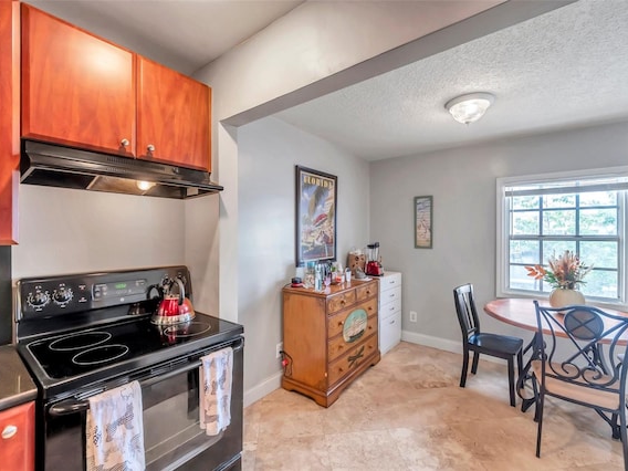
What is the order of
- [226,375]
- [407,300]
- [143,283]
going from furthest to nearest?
[407,300] > [143,283] > [226,375]

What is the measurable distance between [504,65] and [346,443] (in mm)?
2590

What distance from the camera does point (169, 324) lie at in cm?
162

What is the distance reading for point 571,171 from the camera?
2801 millimetres

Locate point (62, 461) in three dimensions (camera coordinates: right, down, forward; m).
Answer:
(-0.82, 0.74, 0.99)

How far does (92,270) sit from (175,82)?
1.11 meters

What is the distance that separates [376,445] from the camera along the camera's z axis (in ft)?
6.46

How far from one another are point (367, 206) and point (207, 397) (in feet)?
10.5

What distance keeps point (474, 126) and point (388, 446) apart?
9.04ft

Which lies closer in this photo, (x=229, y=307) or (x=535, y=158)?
(x=229, y=307)

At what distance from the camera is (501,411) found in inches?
90.6

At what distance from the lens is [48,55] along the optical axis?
3.97 feet

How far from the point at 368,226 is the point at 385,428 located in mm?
2518

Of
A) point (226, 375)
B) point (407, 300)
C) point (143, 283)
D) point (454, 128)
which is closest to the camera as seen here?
point (226, 375)

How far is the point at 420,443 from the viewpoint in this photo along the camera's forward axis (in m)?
1.97

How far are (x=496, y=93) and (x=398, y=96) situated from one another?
0.69m

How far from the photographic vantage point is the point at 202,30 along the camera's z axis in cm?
156

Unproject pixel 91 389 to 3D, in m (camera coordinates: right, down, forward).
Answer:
(-0.78, 0.54, 1.06)

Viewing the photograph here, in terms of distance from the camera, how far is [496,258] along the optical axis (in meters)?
3.17

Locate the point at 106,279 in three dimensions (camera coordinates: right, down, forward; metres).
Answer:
(-1.12, 0.24, 1.64)

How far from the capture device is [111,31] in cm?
155

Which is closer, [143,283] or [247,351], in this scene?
[143,283]
